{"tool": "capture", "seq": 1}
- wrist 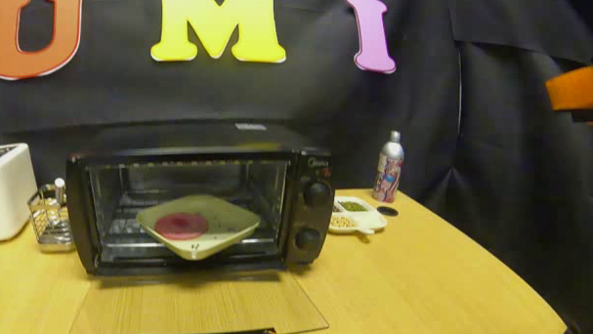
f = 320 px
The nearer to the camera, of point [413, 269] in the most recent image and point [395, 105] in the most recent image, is point [413, 269] in the most recent image.
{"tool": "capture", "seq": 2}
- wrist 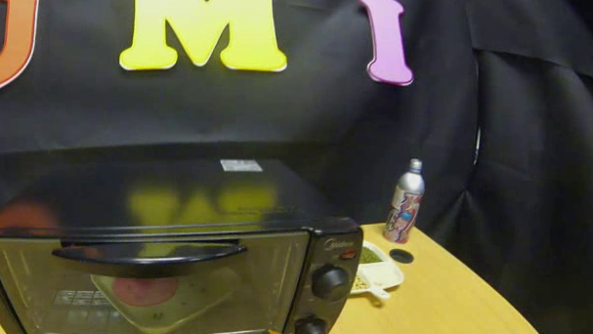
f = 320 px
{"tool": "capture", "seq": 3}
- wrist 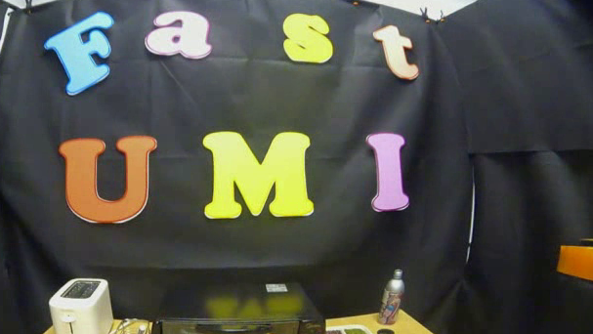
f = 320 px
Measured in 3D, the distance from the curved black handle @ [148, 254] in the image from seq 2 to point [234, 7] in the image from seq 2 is 59cm.
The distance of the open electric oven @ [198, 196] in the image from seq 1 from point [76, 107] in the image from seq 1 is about 40cm.
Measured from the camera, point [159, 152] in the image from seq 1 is 31cm away.
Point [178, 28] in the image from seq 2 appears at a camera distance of 52cm.
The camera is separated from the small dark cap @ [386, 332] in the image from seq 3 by 74cm.
